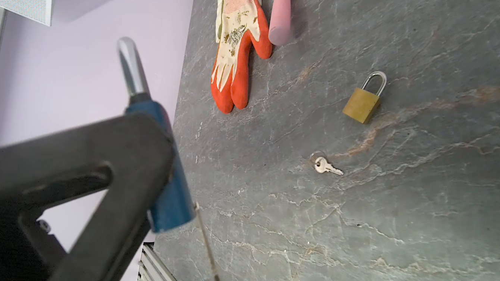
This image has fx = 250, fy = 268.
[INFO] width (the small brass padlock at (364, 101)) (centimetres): 2
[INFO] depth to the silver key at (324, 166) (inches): 10
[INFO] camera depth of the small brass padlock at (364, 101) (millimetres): 223
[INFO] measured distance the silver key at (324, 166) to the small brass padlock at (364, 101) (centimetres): 7
